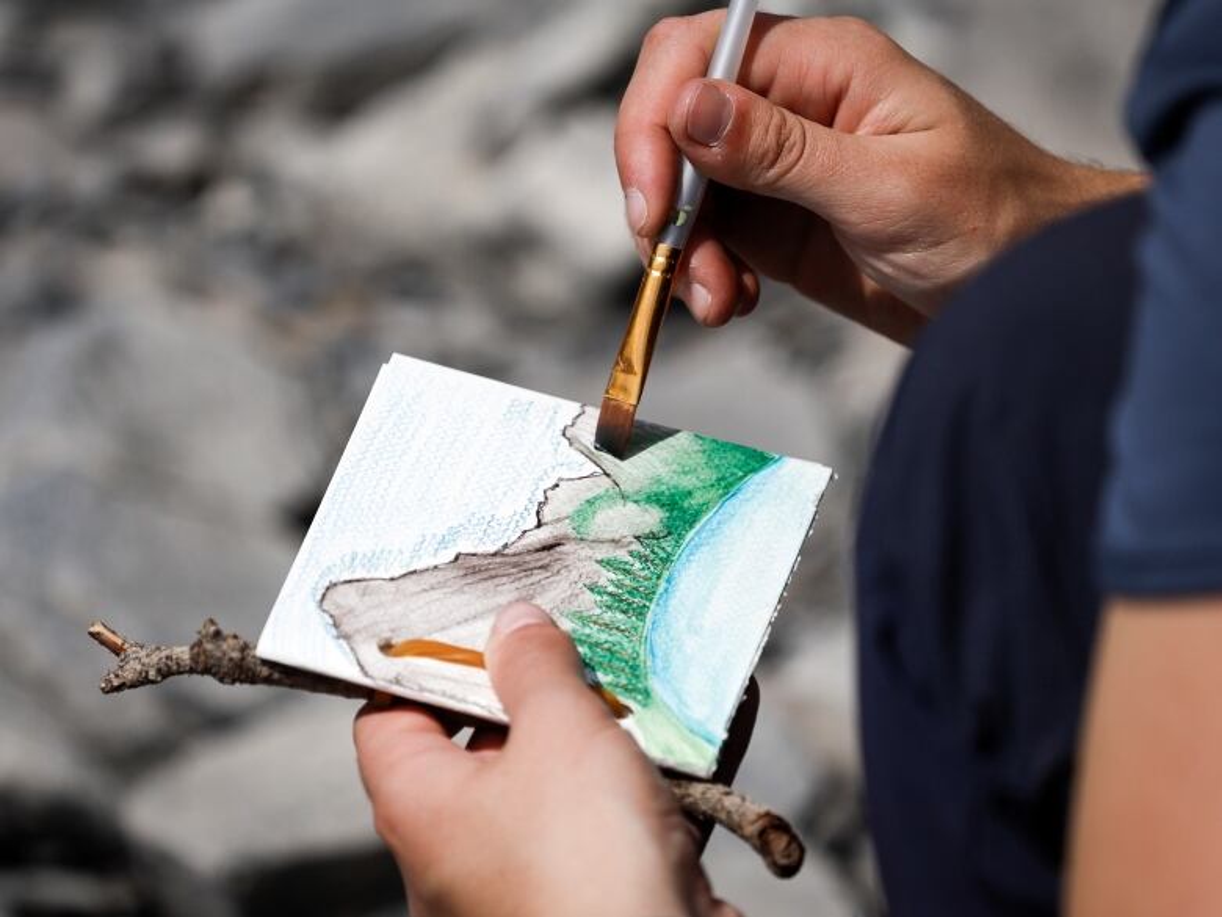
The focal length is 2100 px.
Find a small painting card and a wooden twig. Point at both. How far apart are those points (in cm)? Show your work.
Small painting card: pixel (545, 543), depth ~ 55.3 cm
Wooden twig: pixel (253, 668), depth ~ 52.1 cm
Offset across the image ~ 7.8 cm
Depth offset = 55.3 - 52.1 = 3.2 cm
Distance = sqrt(offset across the image**2 + depth offset**2) = sqrt(7.8**2 + 3.2**2) = 8.4 cm
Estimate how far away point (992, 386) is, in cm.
42.8
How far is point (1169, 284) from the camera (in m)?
0.391
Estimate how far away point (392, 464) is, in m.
0.560
